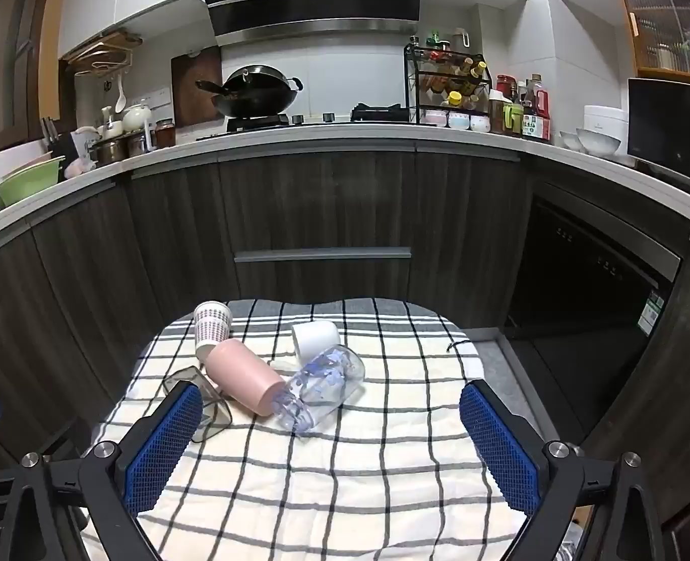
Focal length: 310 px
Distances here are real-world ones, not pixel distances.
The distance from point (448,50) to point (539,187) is 0.76 m.
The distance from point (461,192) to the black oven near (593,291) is 0.50 m.
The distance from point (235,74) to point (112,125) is 0.80 m.
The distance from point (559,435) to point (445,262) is 0.69 m.
